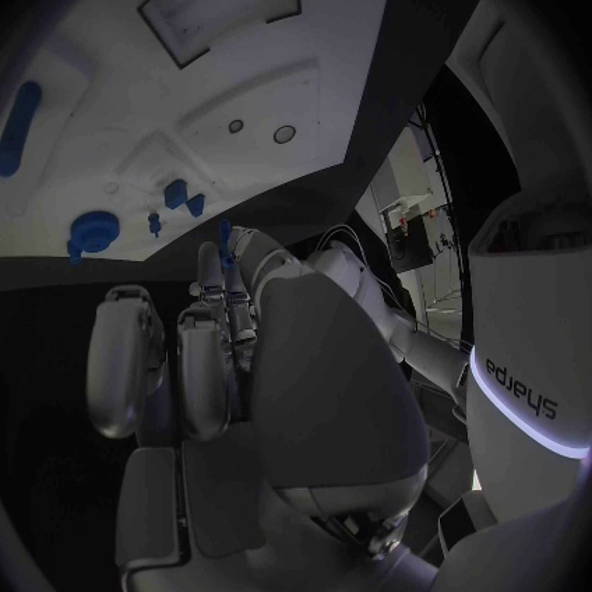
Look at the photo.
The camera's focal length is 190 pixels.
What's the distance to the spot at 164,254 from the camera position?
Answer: around 0.307 m
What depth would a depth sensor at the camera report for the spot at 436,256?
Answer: around 2.595 m
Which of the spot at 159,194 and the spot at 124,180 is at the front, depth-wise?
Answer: the spot at 124,180
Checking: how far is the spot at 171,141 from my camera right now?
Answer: around 0.109 m
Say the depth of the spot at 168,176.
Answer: around 0.138 m
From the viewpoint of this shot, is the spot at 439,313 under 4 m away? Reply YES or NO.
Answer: YES
